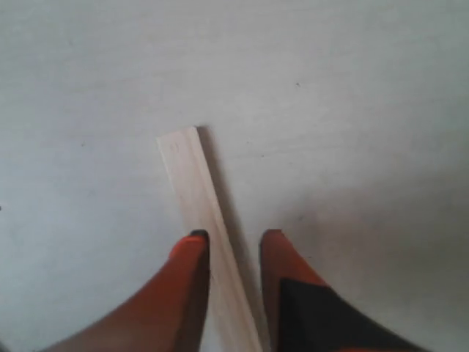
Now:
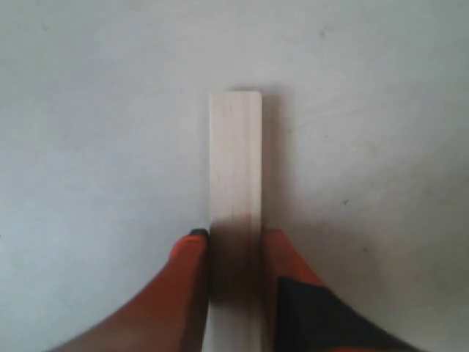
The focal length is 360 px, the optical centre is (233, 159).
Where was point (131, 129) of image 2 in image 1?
[132, 132]
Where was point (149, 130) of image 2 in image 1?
[148, 136]
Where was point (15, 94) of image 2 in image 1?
[34, 88]
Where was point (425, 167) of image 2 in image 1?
[367, 197]
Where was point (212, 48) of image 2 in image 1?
[210, 75]
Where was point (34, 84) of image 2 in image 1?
[52, 82]
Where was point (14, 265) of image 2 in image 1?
[10, 236]
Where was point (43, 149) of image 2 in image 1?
[52, 139]
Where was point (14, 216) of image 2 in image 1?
[17, 193]
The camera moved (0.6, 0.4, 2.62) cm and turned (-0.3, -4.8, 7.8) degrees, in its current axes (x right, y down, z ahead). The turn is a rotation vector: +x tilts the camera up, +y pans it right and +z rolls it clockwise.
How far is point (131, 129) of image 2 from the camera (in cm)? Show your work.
Match in image 1: (132, 132)
Lens distortion: small
Corrected for the turn = (132, 132) rotated by (0.3, 4.8, -7.8) degrees = (161, 142)
Shift in x = 161 - 131 = 30 px
Pixels from centre = 161 - 233 = -72 px
Depth = (focal length * move right - pixels from centre * move ahead) / shift = (360 * 0.6 - (-72) * 2.62) / 30 = (216 - (-188.64)) / 30 = 404.64 / 30 = 13.5 cm
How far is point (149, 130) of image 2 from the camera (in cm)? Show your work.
Match in image 1: (148, 136)
Lens distortion: small
Corrected for the turn = (148, 136) rotated by (0.3, 4.8, -7.8) degrees = (177, 144)
Shift in x = 177 - 149 = 28 px
Pixels from centre = 177 - 233 = -56 px
Depth = (focal length * move right - pixels from centre * move ahead) / shift = (360 * 0.6 - (-56) * 2.62) / 28 = (216 - (-146.72)) / 28 = 362.72 / 28 = 13.0 cm
